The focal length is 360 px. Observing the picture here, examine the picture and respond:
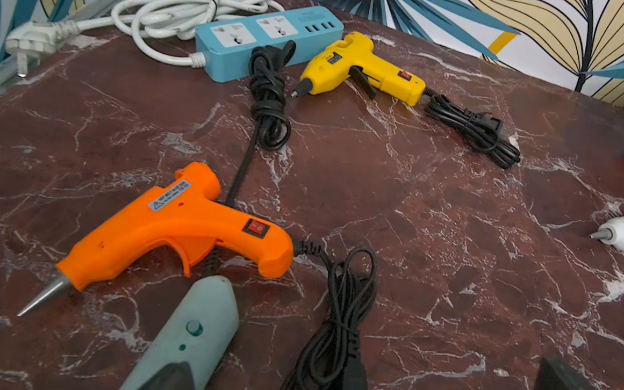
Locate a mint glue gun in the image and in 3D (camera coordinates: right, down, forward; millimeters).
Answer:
[195,332], at (-61, 70, 214)

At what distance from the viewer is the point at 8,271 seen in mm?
249

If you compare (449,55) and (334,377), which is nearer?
(334,377)

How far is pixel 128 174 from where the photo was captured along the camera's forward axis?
29.7 centimetres

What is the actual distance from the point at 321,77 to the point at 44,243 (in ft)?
0.817

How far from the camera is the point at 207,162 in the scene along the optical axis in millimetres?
314

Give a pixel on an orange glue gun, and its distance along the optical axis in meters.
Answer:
(184, 225), 0.250 meters

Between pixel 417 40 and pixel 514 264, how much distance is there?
320 millimetres

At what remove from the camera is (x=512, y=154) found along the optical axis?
13.89 inches

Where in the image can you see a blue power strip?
[268,41]

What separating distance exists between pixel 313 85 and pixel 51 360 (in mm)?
273

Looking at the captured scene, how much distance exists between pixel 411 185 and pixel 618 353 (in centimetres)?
20.8

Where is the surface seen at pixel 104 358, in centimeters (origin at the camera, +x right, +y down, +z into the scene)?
(-11.4, 8.5, 22.8)

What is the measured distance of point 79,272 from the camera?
9.21 inches

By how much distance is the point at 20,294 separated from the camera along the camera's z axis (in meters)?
0.242

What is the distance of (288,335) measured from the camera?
246 millimetres

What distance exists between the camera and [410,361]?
0.800ft

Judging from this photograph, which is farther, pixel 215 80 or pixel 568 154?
pixel 568 154

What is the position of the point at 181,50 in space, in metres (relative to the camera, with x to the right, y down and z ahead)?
(-0.129, -0.139, 0.383)

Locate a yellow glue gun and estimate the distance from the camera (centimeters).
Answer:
[363,69], 39.0 centimeters

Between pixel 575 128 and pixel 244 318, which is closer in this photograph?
pixel 244 318
